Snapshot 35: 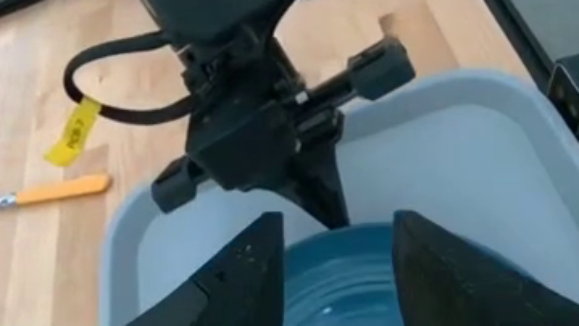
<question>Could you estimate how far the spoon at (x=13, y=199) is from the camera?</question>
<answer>The image puts the spoon at (x=13, y=199) at a depth of 19.7in.</answer>
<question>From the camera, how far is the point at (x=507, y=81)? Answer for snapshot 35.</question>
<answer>Seen from the camera, the point at (x=507, y=81) lies at a depth of 14.9in.</answer>
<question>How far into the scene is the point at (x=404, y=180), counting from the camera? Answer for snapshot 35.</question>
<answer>The z-distance from the camera to the point at (x=404, y=180) is 15.3in.</answer>
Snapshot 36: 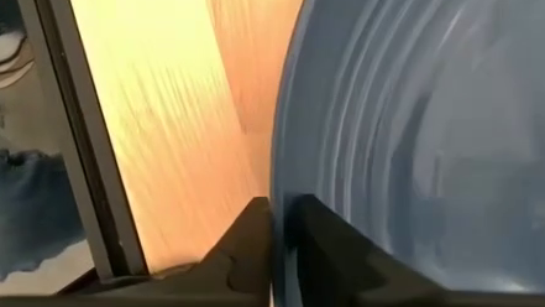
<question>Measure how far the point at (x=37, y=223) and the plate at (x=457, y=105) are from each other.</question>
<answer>From the point at (x=37, y=223) to the plate at (x=457, y=105) it is 17.0in.</answer>
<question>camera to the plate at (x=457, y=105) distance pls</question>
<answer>The distance from the camera to the plate at (x=457, y=105) is 4.9in.</answer>
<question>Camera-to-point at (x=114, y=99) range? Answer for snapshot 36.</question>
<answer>The image puts the point at (x=114, y=99) at a depth of 5.3in.</answer>
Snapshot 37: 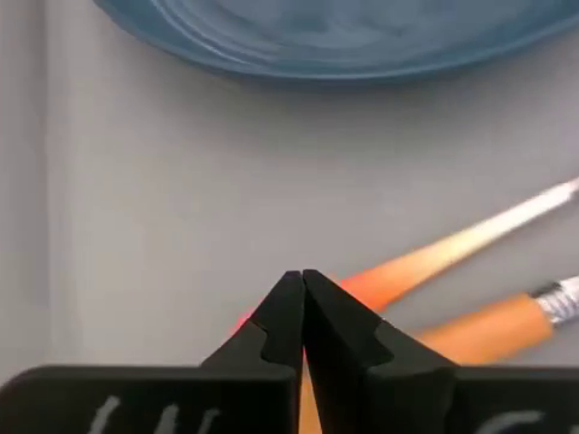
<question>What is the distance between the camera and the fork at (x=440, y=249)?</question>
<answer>The fork at (x=440, y=249) lies at roughly 4.9in from the camera.</answer>
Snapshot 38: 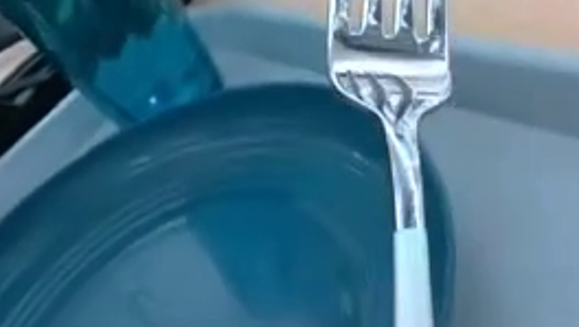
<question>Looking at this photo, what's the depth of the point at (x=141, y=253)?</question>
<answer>The point at (x=141, y=253) is at a depth of 12.6in.</answer>
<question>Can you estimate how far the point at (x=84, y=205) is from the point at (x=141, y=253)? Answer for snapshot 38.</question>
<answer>Measured in 3D, the distance from the point at (x=141, y=253) to the point at (x=84, y=205) is 1.6in.</answer>
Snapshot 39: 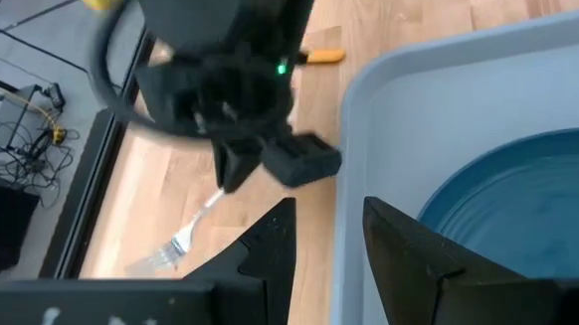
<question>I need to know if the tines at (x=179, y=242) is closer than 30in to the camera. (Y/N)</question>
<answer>Y</answer>
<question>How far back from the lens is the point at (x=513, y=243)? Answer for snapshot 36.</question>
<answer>Seen from the camera, the point at (x=513, y=243) lies at a depth of 5.2in.</answer>
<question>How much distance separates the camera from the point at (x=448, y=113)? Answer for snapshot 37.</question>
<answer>Along the camera's viewing axis, the point at (x=448, y=113) is 5.7in out.</answer>
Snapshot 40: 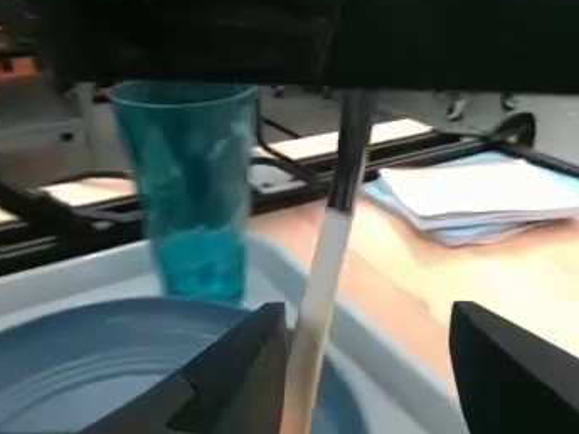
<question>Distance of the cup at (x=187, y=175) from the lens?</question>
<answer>The depth of the cup at (x=187, y=175) is 13.3in.</answer>
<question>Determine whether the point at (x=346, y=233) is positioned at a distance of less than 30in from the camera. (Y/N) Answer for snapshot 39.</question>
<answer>Y</answer>
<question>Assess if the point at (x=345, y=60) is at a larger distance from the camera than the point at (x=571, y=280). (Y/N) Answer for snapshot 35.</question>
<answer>Y</answer>
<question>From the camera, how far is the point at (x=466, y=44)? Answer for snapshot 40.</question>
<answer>The range from the camera to the point at (x=466, y=44) is 2.8in.</answer>
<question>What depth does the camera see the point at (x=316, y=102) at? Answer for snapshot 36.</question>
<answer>The distance from the camera to the point at (x=316, y=102) comes out to 4.5in.</answer>
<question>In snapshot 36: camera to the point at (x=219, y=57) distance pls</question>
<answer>In camera coordinates, the point at (x=219, y=57) has a depth of 5.1in.</answer>
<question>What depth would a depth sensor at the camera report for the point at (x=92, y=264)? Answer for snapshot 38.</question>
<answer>The distance between the lens and the point at (x=92, y=264) is 12.7in.</answer>
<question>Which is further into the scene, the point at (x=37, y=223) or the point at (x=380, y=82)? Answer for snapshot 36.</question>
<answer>Seen from the camera, of the point at (x=37, y=223) and the point at (x=380, y=82) the further one is the point at (x=37, y=223).</answer>
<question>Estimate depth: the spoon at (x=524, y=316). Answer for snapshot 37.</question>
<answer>Along the camera's viewing axis, the spoon at (x=524, y=316) is 4.4in out.</answer>
